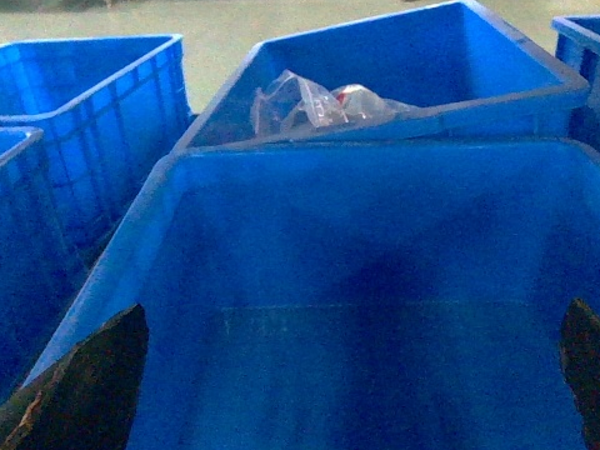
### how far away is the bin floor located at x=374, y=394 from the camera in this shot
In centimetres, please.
39.9

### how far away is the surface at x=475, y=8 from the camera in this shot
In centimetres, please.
71.0

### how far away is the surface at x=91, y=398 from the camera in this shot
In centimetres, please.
8.2

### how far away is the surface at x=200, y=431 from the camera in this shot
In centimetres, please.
38.3

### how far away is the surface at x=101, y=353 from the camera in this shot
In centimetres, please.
8.7

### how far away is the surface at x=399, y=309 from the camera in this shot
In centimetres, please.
46.8

